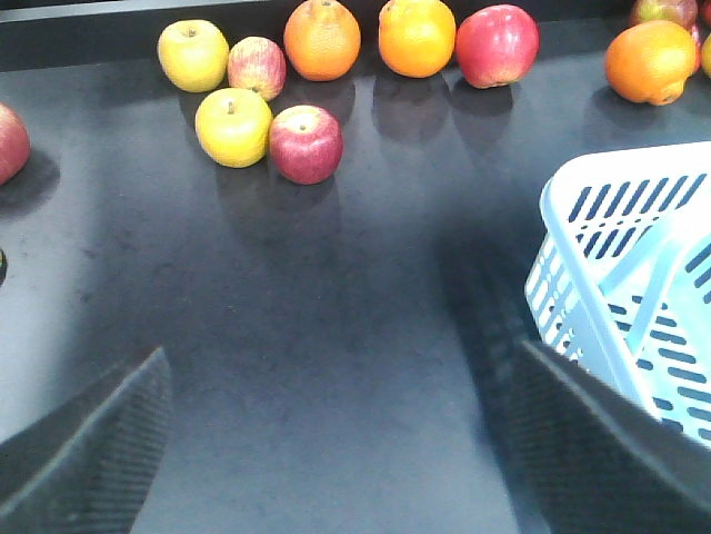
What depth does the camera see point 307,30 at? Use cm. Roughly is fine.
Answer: 63 centimeters
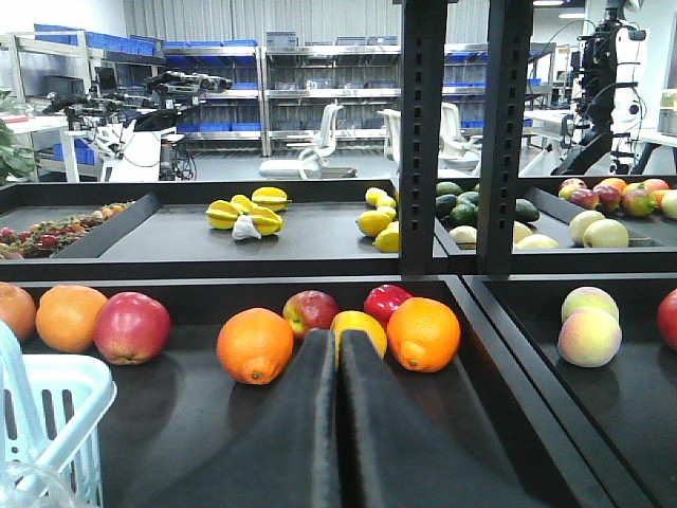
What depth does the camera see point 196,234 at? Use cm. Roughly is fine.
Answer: 128 centimeters
